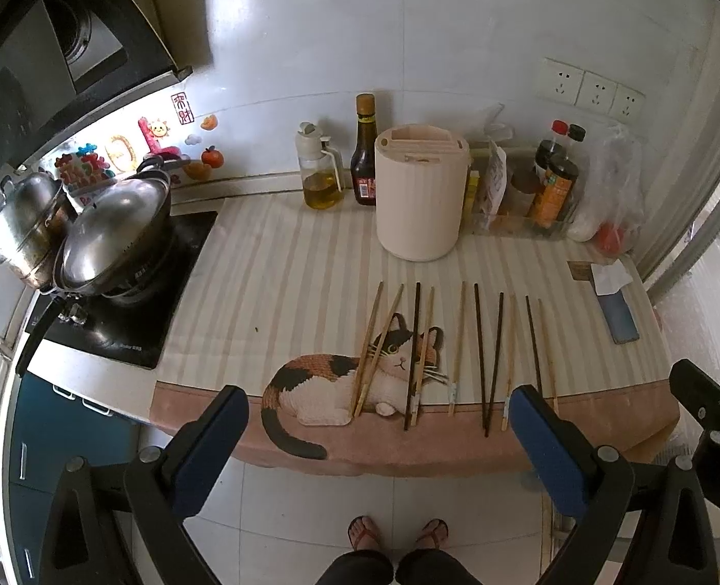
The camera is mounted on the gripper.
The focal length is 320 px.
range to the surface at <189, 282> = 0.53 meters
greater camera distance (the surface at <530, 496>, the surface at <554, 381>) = the surface at <530, 496>
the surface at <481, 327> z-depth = 0.44 meters
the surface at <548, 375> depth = 0.38 meters
